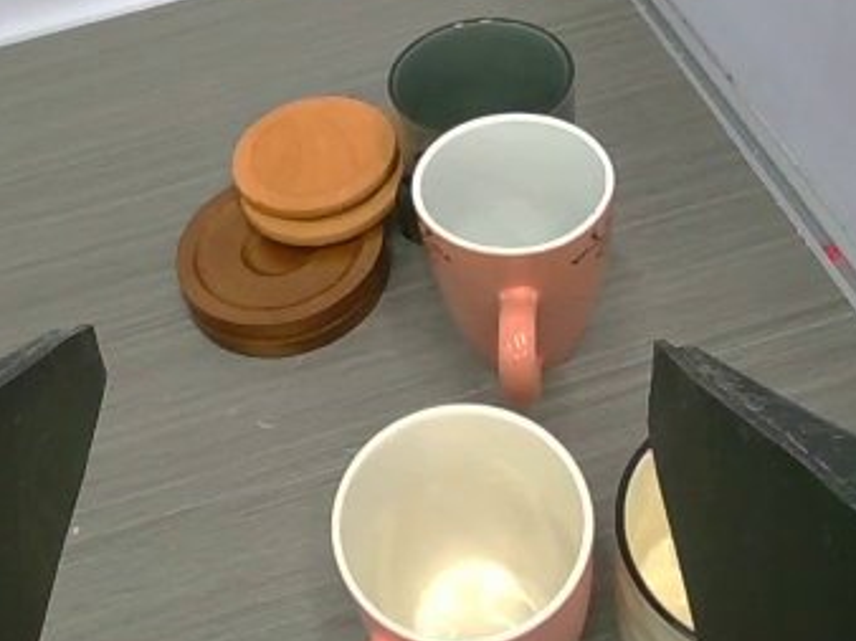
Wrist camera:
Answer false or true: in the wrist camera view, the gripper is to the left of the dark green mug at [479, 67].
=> true
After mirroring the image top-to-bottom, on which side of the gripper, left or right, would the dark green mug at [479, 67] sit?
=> right
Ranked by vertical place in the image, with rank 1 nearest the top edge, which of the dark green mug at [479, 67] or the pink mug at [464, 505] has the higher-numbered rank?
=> the pink mug
